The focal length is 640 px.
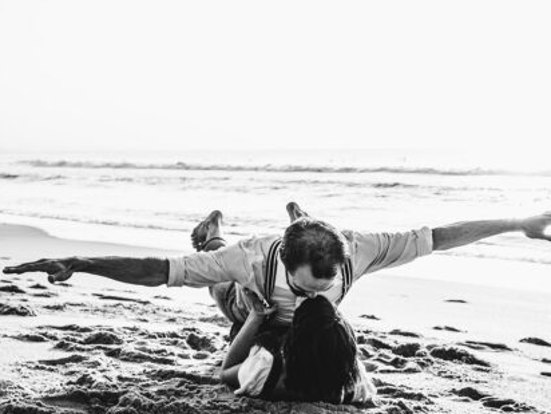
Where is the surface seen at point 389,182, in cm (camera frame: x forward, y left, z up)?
(2110, -382, 80)

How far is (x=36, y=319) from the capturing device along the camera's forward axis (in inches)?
194

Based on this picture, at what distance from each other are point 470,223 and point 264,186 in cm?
1743

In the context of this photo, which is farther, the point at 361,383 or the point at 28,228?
the point at 28,228

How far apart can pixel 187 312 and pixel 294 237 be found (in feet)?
9.49

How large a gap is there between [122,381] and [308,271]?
4.58 ft

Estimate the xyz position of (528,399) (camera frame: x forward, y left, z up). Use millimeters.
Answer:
(3444, -1413, -1074)

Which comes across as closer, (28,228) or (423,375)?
(423,375)

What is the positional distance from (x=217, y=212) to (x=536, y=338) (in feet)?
8.88

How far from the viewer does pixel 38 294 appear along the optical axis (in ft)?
19.3

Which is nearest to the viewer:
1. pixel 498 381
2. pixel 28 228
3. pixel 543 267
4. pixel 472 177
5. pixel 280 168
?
pixel 498 381

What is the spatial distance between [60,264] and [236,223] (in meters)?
10.1

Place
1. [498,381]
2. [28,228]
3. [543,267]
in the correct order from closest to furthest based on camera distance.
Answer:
[498,381], [543,267], [28,228]

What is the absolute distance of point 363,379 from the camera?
10.7 ft

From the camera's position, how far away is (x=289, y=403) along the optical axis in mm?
3257

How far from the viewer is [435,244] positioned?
3.52m

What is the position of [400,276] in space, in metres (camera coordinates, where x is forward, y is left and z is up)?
(7.67, -1.53, -0.85)

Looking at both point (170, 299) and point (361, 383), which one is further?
point (170, 299)

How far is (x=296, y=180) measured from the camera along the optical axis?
22.9 meters

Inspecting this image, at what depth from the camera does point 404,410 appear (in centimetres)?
320

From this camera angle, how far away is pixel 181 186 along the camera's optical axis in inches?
869

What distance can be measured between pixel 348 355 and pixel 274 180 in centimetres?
2017

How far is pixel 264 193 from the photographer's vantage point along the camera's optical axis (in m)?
19.2
